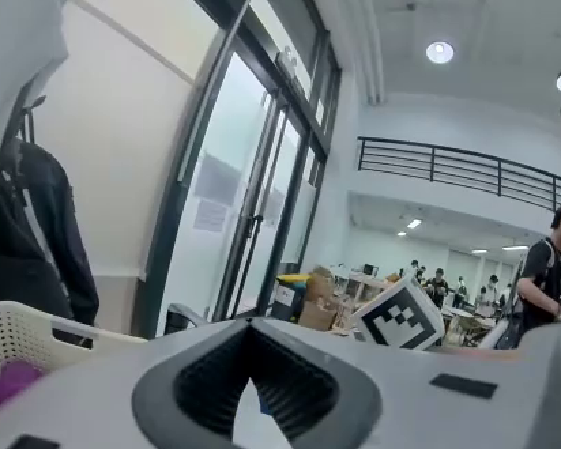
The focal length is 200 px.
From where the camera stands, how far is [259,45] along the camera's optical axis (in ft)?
4.359

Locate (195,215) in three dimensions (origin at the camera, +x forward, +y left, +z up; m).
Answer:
(1.285, 0.563, 0.059)

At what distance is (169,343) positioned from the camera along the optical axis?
75 mm

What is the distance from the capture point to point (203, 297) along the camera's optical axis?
1.562 m

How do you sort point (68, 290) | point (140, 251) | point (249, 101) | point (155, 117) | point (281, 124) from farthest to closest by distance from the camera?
point (281, 124) → point (249, 101) → point (140, 251) → point (155, 117) → point (68, 290)

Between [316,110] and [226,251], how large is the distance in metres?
2.328

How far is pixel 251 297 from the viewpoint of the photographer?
7.349 ft

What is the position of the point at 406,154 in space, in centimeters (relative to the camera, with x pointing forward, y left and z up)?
(397.8, -267.0, 143.2)

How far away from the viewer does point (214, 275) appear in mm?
1619

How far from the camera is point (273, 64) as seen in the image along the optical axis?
5.056 ft

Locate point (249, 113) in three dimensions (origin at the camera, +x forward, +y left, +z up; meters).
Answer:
(1.552, 0.229, 0.915)

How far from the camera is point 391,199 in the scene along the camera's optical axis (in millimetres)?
4049

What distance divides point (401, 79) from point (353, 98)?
1552 millimetres

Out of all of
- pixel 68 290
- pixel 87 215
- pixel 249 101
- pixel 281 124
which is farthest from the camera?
pixel 281 124

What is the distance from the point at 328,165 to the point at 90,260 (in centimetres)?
343.8

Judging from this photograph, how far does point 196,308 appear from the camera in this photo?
4.974 ft

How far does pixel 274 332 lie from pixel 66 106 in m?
1.091

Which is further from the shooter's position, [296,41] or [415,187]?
[415,187]

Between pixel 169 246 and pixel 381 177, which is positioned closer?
pixel 169 246

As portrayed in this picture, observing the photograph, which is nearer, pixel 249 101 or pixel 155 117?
pixel 155 117

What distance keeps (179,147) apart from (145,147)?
210 mm

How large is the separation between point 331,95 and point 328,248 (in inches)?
106.75

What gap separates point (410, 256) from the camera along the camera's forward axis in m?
4.833
